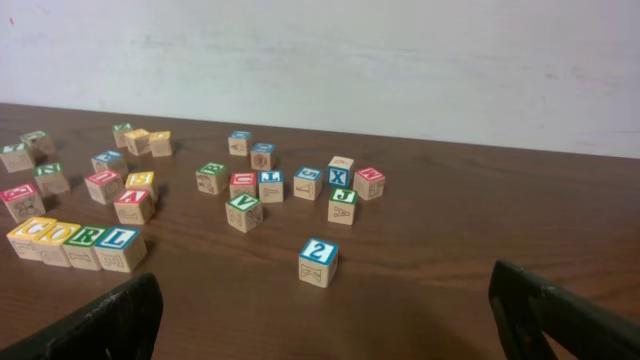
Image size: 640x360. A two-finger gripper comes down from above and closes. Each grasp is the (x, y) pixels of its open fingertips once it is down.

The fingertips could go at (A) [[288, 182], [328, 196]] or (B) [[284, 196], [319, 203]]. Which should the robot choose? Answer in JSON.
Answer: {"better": "A", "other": "slips"}

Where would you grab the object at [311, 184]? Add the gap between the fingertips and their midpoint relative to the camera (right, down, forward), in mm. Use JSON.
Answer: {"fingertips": [[290, 185], [327, 193]], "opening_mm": 52, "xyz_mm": [-11, 15, 434]}

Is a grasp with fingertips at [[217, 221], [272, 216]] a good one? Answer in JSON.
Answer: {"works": true}

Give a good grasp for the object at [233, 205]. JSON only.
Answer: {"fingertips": [[222, 228], [264, 208]]}

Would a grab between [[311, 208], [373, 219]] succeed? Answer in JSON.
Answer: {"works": true}

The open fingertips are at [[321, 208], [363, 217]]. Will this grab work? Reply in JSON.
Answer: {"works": true}

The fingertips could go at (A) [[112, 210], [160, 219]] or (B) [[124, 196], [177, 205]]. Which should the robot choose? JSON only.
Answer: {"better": "A", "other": "slips"}

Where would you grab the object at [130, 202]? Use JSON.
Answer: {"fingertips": [[109, 214], [164, 213]]}

